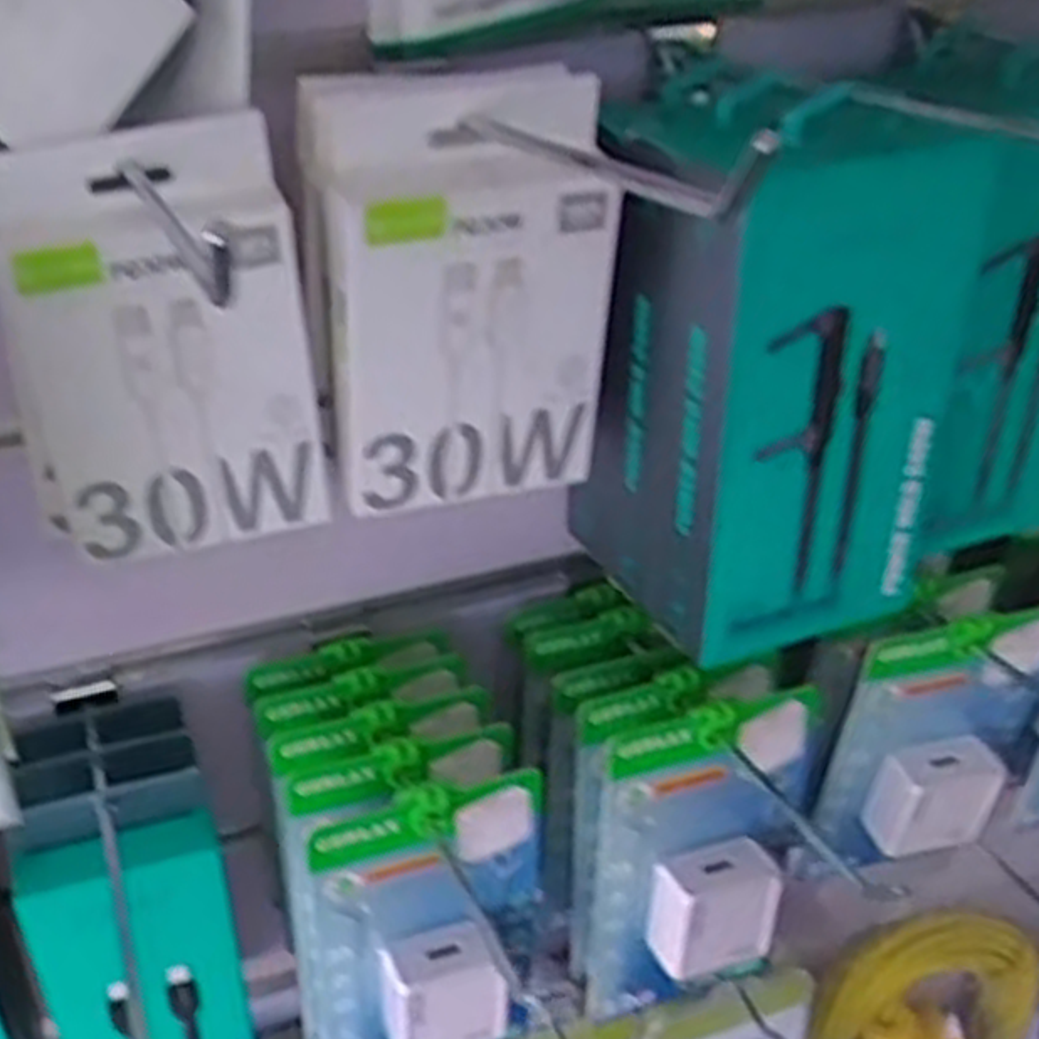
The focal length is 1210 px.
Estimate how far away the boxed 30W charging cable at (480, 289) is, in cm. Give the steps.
Endpoints: (466, 72), (466, 501)
Real span ≈ 12.7 cm
Apparent span = 501 - 72 = 429 px
Depth = focal length × real span / apparent span = 1210 × 12.7 / 429 = 35.8 cm
